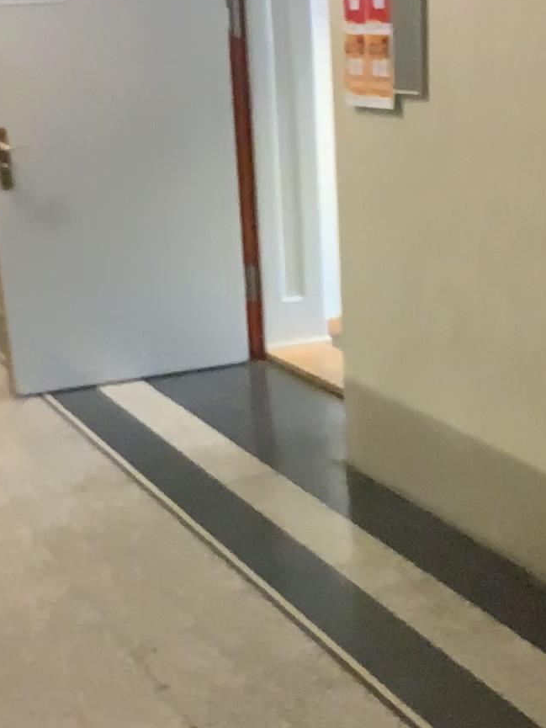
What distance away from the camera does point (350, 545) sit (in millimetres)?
3809

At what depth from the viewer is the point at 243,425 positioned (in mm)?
4926

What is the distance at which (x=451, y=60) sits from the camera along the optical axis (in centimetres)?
361

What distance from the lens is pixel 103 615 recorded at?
3464 millimetres

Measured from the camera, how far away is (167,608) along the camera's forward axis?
137 inches

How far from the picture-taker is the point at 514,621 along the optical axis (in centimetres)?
331

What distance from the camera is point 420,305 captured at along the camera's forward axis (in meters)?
3.94

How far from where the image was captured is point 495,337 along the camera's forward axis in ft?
11.8

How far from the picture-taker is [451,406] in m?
3.86
